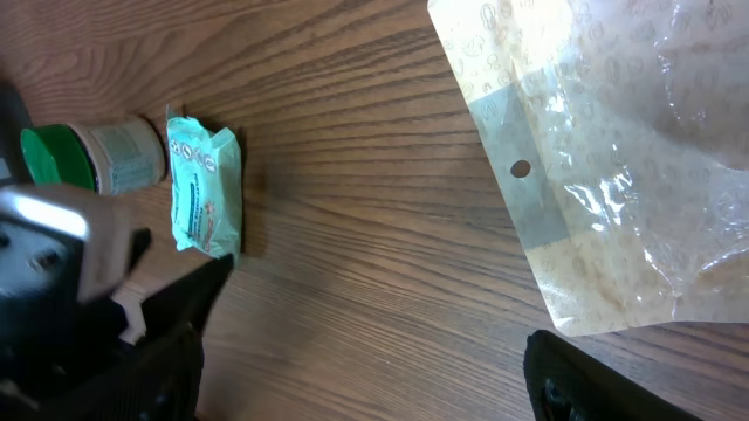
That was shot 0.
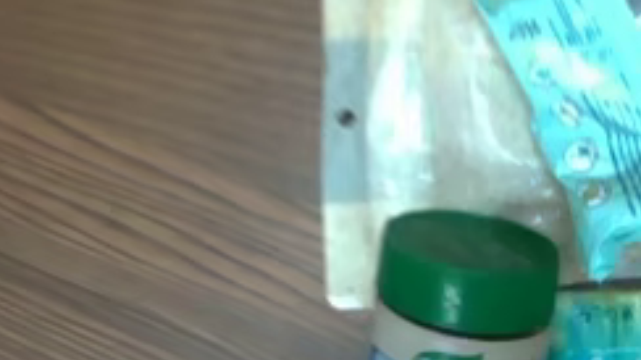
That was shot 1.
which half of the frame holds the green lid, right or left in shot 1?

right

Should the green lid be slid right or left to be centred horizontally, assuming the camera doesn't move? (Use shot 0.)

right

